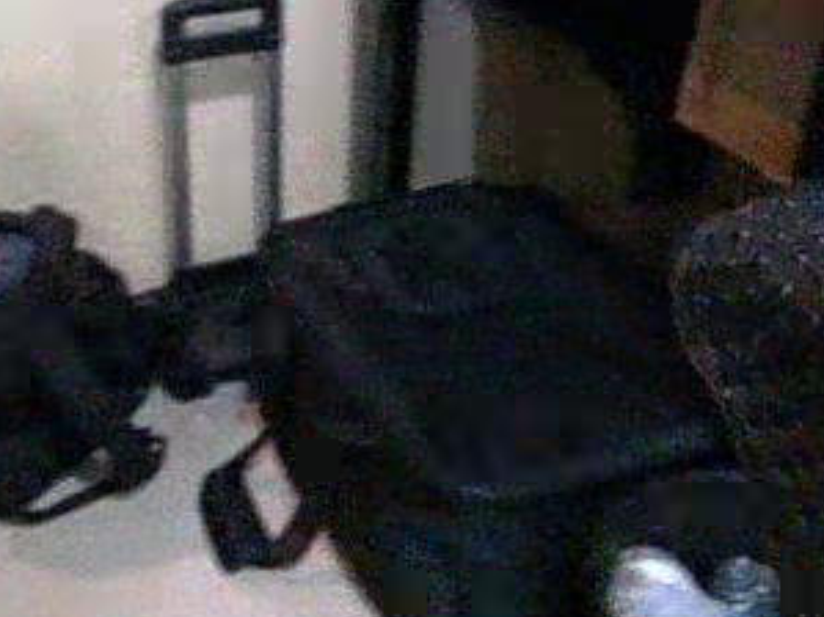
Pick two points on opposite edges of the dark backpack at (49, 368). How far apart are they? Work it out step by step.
True size ≈ 30.0 cm
Endpoints: (37, 521), (63, 213)
Size in the image = sqrt((63 - 37)^2 + (521 - 213)^2) = 309 px
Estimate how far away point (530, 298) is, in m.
1.034
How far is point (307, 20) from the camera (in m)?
1.297
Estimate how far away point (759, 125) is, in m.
0.877
